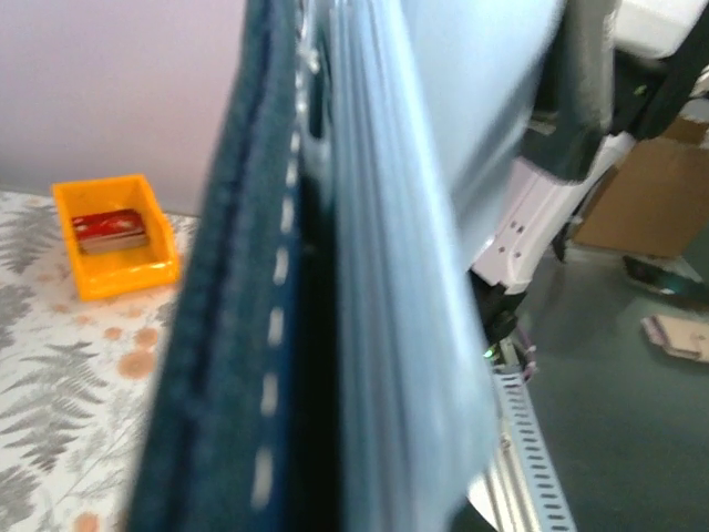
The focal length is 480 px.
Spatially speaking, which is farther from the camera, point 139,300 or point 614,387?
point 614,387

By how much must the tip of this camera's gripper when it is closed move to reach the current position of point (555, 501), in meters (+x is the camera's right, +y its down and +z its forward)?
(0.216, 0.219, 0.422)

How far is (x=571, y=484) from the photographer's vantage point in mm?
536

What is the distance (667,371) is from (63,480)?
78.1 cm

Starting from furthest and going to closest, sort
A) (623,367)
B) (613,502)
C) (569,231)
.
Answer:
(569,231)
(623,367)
(613,502)

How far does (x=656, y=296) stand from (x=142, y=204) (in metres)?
0.865

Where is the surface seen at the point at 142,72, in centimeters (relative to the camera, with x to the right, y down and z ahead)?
(-31.1, -28.2, 69.0)

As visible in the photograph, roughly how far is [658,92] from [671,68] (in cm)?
2.1

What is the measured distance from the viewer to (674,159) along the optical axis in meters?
0.809

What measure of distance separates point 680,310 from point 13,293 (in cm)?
101.8

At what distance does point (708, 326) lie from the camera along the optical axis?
2.573ft

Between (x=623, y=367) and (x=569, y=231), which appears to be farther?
(x=569, y=231)

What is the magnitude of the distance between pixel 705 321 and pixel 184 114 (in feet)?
3.014

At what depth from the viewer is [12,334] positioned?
1.757ft

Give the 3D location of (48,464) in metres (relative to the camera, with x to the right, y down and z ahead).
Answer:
(-0.287, 0.186, 0.439)

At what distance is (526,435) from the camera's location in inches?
22.64

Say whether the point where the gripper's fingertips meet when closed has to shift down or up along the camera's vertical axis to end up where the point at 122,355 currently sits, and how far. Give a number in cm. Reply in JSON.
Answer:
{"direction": "down", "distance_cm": 6.9}

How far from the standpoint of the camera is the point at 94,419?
48.2 cm

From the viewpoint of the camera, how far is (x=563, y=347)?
70.6 centimetres

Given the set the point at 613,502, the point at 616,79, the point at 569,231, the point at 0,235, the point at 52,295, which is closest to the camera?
the point at 616,79

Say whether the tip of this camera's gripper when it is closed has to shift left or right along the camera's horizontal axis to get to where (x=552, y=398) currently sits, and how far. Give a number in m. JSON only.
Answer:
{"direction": "right", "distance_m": 0.256}

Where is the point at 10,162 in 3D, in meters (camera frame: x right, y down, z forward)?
(-0.562, -0.169, 0.763)

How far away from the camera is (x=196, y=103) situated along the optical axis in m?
0.724

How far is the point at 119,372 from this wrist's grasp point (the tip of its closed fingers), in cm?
51.3

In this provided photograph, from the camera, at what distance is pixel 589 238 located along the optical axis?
908 mm

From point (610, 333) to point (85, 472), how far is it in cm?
72.7

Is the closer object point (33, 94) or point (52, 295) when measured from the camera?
point (52, 295)
